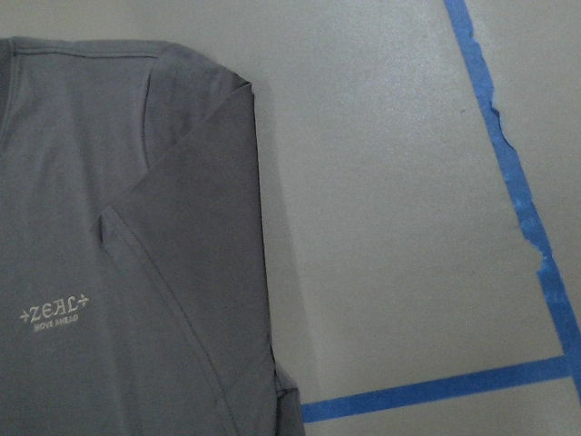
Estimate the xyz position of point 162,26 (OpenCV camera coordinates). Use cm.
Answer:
(-8.8, -12.9, 28.5)

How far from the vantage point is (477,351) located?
8.25 inches

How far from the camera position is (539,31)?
0.222 m

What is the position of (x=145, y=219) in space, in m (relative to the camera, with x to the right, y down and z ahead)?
(-0.093, 0.002, 0.266)

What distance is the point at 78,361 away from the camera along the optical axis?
265mm

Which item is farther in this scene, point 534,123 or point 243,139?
point 243,139

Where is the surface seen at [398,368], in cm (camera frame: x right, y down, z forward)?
(5.6, 7.9, 21.8)

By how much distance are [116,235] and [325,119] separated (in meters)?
0.151

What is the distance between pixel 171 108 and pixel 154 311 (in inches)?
5.07

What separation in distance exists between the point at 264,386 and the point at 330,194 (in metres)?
0.113

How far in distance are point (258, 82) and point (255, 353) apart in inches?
6.41

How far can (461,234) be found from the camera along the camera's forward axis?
219 millimetres

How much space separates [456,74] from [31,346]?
0.312 meters

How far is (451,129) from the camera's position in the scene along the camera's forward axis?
22.7 cm

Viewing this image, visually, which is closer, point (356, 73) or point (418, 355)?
point (418, 355)

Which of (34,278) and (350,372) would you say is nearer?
(350,372)

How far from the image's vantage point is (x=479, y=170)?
0.221 m

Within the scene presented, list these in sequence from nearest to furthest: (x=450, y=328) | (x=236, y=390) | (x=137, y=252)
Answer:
(x=450, y=328)
(x=236, y=390)
(x=137, y=252)

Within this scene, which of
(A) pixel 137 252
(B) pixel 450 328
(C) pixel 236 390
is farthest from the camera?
(A) pixel 137 252

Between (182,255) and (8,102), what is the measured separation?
7.32 inches

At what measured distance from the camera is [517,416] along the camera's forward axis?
0.201 metres

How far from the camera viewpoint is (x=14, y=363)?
278 millimetres

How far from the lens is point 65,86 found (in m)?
0.297
